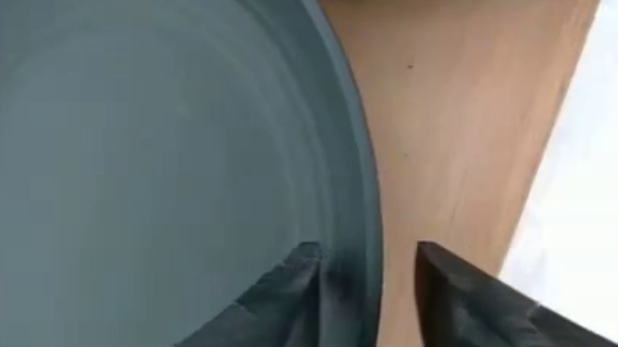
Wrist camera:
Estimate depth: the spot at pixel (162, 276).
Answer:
135 mm
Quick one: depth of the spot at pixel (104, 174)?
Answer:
142 mm
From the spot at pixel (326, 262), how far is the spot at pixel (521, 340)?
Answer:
55 mm
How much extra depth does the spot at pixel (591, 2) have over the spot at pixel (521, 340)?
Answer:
63 mm
